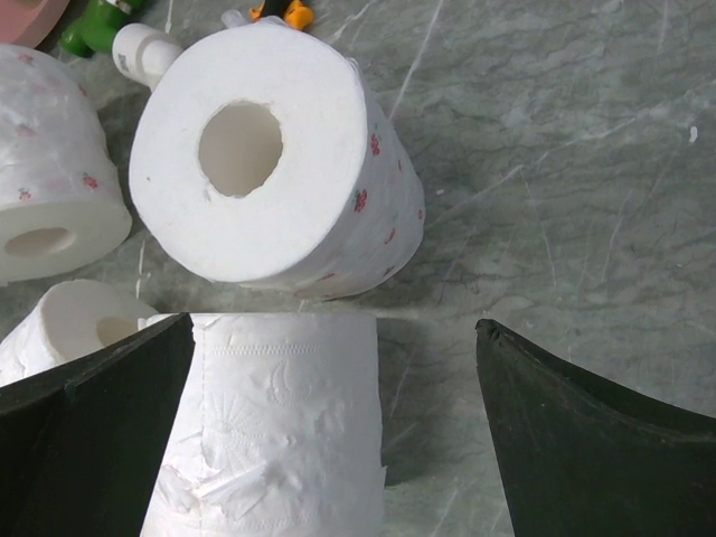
the plain embossed roll seen at (272, 472) lateral offset from jaws: Left by 0.9 inches
forward distance from the gripper tips along the gripper's pointing direction to the rose-dotted paper towel roll seen at (25, 215): 4.6 inches
sideways alignment to the rose-dotted paper towel roll seen at (25, 215): Left by 7.1 inches
